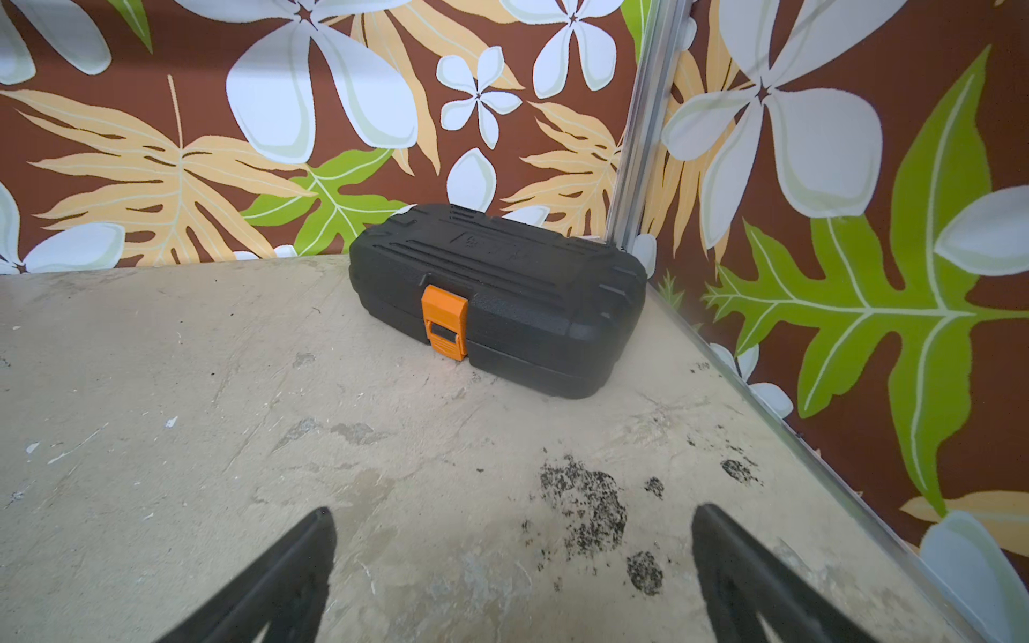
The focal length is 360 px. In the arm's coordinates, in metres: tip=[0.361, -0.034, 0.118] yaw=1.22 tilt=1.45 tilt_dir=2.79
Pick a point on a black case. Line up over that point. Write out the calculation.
Black case: at (497, 300)
Spot straight below the gripper: below the image
Gap right in the image ≈ -0.011 m
Gap up in the image ≈ 0.167 m
Image right, in the arm's axes = (cos(yaw), sin(yaw)) = (cos(1.22), sin(1.22)) = (0.344, 0.939)
Image up, in the arm's axes = (-sin(yaw), cos(yaw)) = (-0.939, 0.344)
Move = gap right × image right + gap up × image up = -0.011 × (0.344, 0.939) + 0.167 × (-0.939, 0.344) = (-0.161, 0.047) m
New position = tip + move = (0.361, -0.034) + (-0.161, 0.047) = (0.200, 0.013) m
Distance to move = √((-0.161)² + 0.047²) = 0.168 m
Already lined up (within 0.02 m)? 0.168 ≥ 0.02, so no
